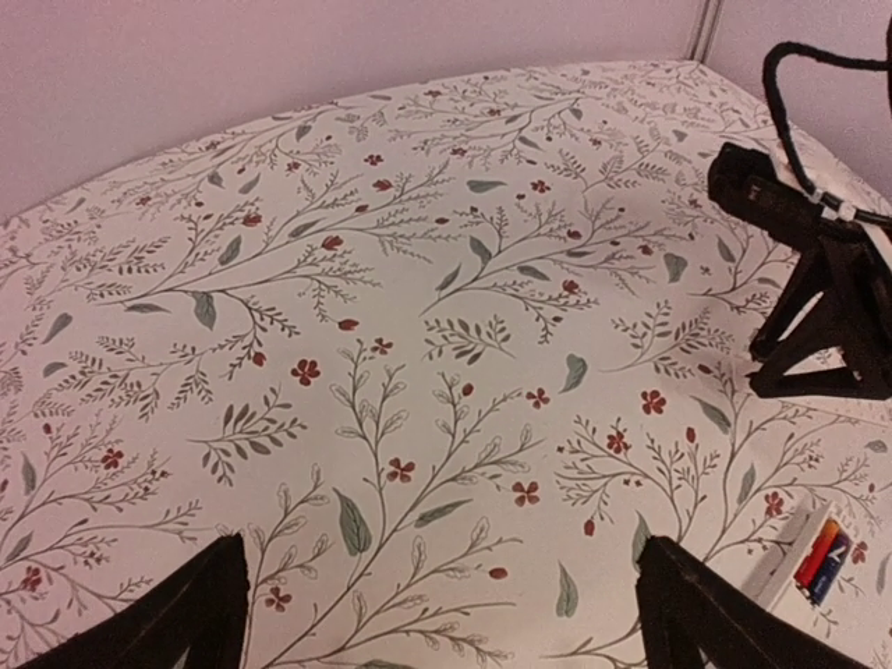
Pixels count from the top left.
Operator: Does the thin white floral cloth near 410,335 appear on the left or right relative to the tool tip?
Robot: left
Operator: I'm aiming for the red-orange battery near 823,544: left or right from here?
Robot: right
Operator: Still short of the thin white floral cloth after the jaws advance 8 cm straight ahead? Return a boolean.
Robot: true
Operator: For alignment with the red-orange battery near 823,544, how much vertical motion in the tool frame does the gripper need, in centimetres?
Robot: 8.8 cm down
Operator: In the end effector frame, what up/down move lines me up with the dark blue-black battery near 818,586, in centimetres?
Robot: 9.6 cm down
Operator: lateral delta fingertips to the dark blue-black battery near 818,586
Give it in centimetres.
Robot: 18.5 cm to the right
